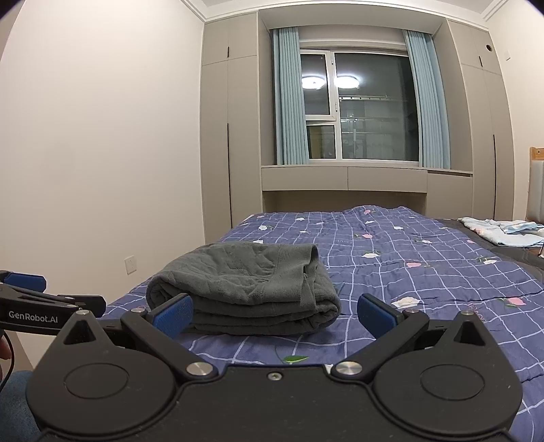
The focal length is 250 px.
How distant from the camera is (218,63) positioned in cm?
188.2

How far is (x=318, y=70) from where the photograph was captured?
2.329 m

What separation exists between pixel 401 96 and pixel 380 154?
0.764m

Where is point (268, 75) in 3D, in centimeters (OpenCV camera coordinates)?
(-6.6, -153.9, 212.9)

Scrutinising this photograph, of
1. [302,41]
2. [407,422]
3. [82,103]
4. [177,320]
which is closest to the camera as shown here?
[407,422]

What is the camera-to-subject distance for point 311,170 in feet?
6.383

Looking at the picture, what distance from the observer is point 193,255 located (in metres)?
0.441

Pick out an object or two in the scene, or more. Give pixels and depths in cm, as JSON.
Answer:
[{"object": "bed", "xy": [425, 272], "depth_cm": 49.6}]

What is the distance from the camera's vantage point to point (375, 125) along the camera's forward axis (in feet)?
7.967

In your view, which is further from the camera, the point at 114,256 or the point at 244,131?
the point at 244,131

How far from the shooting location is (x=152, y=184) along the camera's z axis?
151.1 cm

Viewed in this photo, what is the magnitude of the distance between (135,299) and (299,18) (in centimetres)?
274.5

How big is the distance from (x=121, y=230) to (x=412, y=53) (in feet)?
9.930

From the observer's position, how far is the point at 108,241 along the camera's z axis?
1.157m

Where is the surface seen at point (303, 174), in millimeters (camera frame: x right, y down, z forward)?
(220, -471, 1964)

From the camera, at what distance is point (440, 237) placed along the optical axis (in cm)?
79.7

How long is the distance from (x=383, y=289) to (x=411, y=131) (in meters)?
2.605

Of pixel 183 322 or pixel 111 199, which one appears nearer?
pixel 183 322
